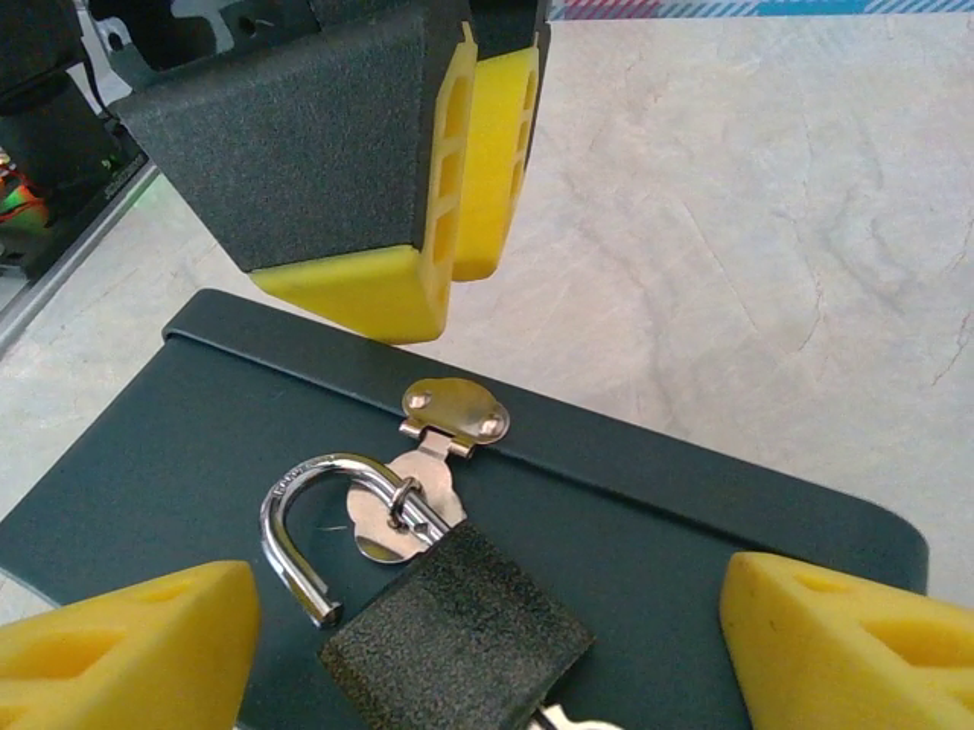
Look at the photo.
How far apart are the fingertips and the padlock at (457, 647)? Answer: Looks like 0.4 inches.
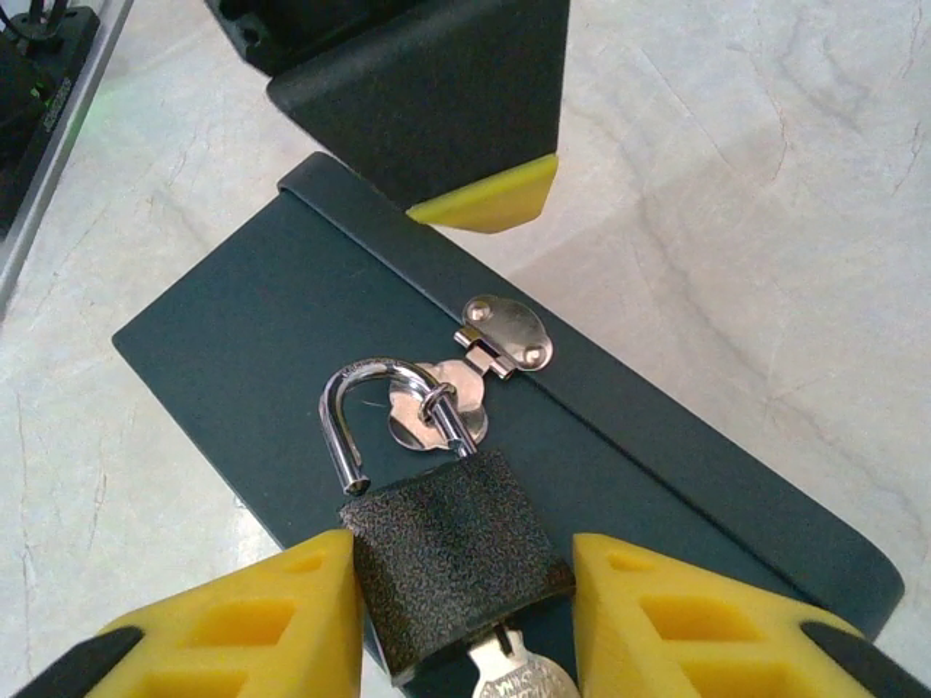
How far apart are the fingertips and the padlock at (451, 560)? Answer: Looks like 0.3 inches.
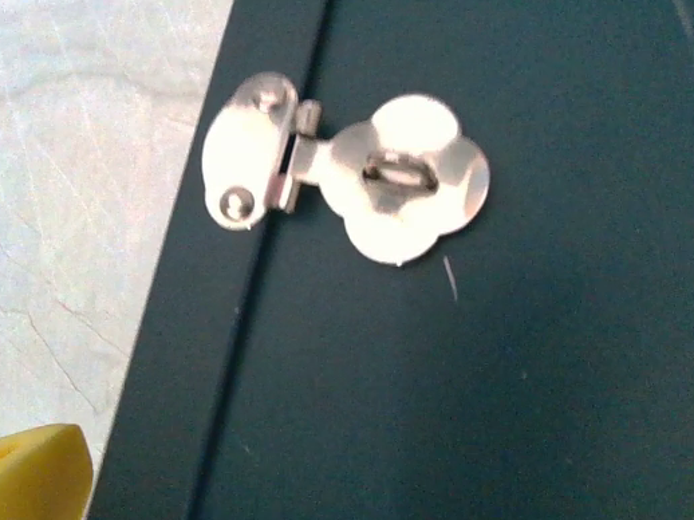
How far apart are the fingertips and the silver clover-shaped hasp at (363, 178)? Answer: Looks like 2.0 inches.
